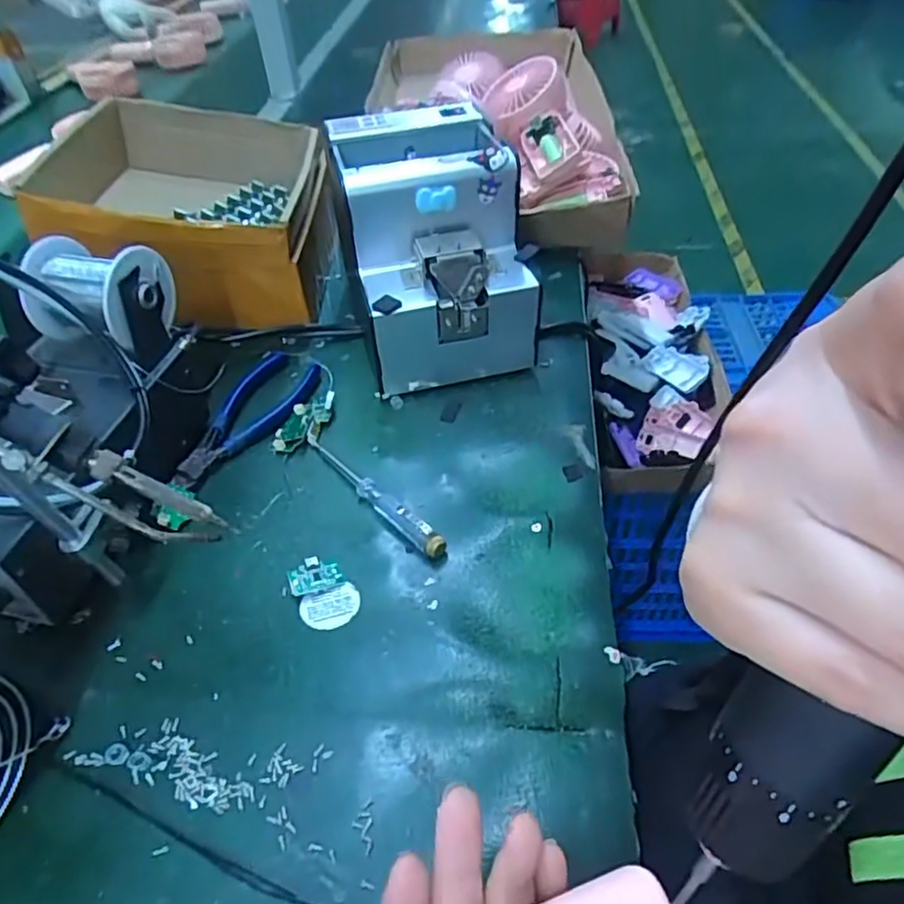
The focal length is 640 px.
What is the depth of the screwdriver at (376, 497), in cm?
42.4
